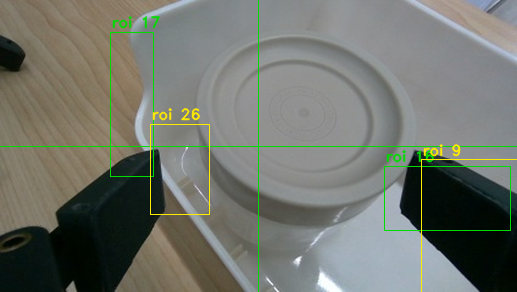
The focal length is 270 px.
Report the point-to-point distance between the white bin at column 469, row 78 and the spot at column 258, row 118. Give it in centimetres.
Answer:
~11.1cm
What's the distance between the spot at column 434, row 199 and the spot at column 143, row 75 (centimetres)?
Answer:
~12.7cm
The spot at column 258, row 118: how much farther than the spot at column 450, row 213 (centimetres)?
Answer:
~2.2cm
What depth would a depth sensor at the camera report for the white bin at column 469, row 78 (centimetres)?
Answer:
~12.8cm
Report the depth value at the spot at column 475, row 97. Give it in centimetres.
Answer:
~13.0cm
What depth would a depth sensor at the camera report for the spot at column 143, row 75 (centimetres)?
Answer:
~12.5cm
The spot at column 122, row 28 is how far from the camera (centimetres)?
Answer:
~24.1cm
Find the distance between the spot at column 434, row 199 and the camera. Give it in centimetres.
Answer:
~7.9cm
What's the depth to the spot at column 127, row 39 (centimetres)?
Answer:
~23.4cm
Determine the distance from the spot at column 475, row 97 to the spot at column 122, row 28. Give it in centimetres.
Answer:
~27.0cm
